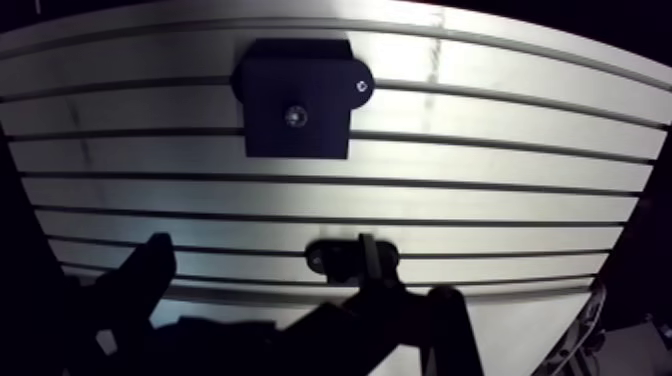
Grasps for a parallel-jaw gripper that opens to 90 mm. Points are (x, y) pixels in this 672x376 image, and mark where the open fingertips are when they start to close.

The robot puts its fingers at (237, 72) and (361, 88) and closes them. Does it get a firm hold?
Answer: Yes

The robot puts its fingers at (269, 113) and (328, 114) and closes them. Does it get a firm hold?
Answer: No

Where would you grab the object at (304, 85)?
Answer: [[238, 99], [361, 101]]

